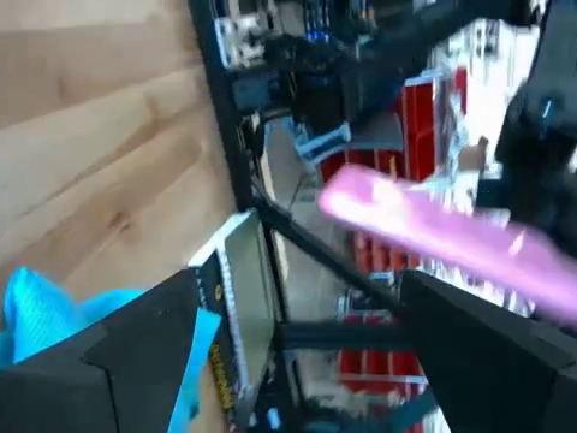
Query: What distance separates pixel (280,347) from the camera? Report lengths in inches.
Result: From the viewpoint of this photo, pixel (280,347) is 24 inches away.
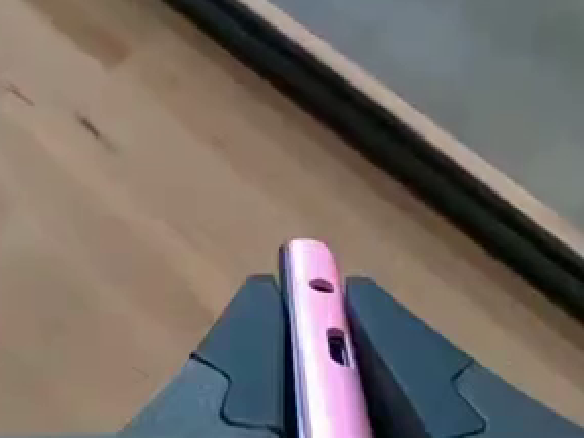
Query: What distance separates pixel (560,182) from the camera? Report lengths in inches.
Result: From the viewpoint of this photo, pixel (560,182) is 53 inches away.
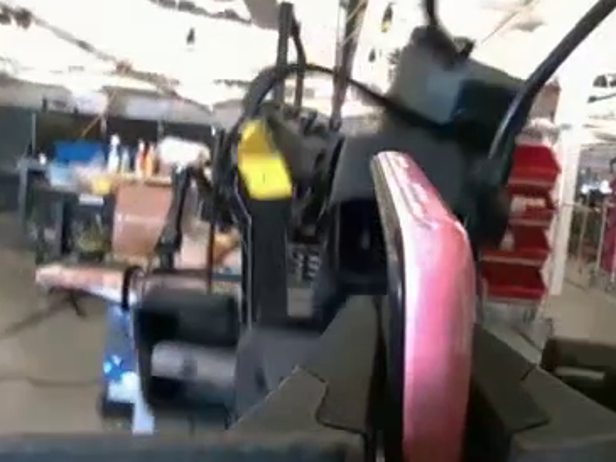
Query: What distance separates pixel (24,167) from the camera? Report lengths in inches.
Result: From the viewpoint of this photo, pixel (24,167) is 186 inches away.
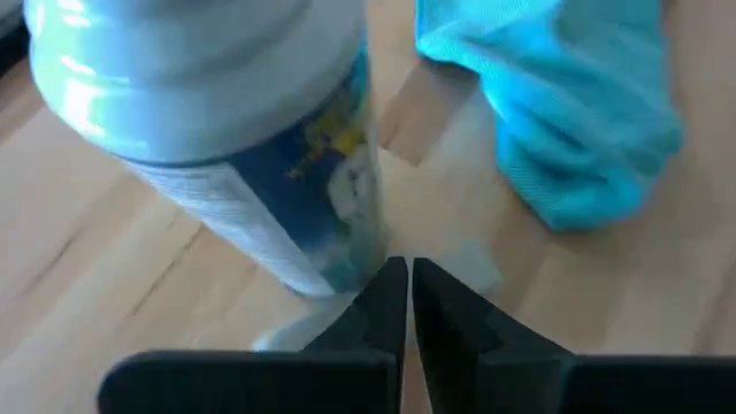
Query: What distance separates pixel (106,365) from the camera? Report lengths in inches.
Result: From the viewpoint of this photo, pixel (106,365) is 8 inches away.
